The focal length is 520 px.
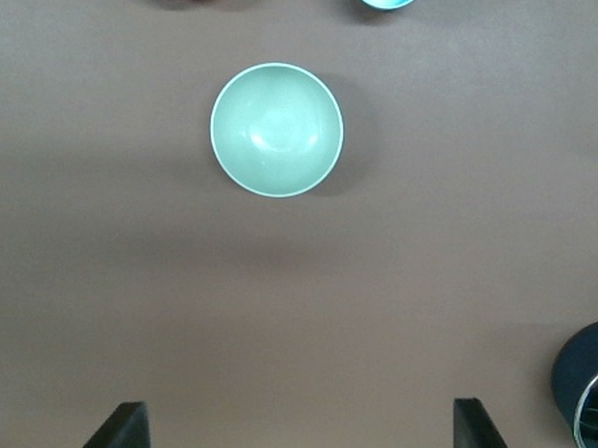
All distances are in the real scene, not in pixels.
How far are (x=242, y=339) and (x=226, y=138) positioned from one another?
25.4 cm

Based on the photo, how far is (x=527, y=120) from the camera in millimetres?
540

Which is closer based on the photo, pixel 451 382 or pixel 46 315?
pixel 451 382

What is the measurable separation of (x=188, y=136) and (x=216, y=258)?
0.479ft

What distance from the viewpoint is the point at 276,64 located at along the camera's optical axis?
1.684 ft

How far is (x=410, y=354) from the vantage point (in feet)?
2.056

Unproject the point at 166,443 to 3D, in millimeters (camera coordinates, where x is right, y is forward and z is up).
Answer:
(-176, 703, -293)

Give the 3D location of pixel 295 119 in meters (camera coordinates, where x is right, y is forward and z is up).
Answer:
(-0.003, 0.566, 0.115)

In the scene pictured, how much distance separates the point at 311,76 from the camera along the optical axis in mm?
515

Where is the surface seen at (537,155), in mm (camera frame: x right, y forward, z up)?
(262, 548, 76)

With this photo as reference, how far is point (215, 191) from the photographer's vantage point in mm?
607

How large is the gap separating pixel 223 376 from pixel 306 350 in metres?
0.114

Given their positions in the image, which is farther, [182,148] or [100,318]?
[100,318]

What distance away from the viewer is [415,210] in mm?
581

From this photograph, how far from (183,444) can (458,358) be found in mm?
380

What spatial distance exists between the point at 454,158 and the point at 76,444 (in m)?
0.623

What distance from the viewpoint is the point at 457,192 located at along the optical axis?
1.871 ft

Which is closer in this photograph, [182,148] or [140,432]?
[140,432]

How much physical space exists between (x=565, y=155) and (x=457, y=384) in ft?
0.996

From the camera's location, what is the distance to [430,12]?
527mm

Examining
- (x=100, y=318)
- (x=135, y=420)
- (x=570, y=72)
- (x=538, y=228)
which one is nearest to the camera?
(x=135, y=420)

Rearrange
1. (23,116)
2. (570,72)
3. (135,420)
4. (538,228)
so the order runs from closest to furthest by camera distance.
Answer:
(135,420)
(570,72)
(538,228)
(23,116)

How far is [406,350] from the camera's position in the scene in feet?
2.055
